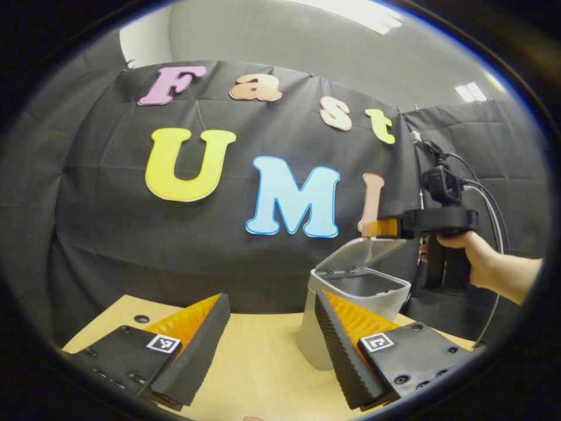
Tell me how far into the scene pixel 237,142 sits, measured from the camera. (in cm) 71.6cm
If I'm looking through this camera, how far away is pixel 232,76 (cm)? 72.0cm
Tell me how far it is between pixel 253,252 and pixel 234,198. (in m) 0.250m
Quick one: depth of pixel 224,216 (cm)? 68.4cm
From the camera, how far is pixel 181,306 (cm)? 61.9cm
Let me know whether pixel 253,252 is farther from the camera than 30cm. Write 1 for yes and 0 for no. 1
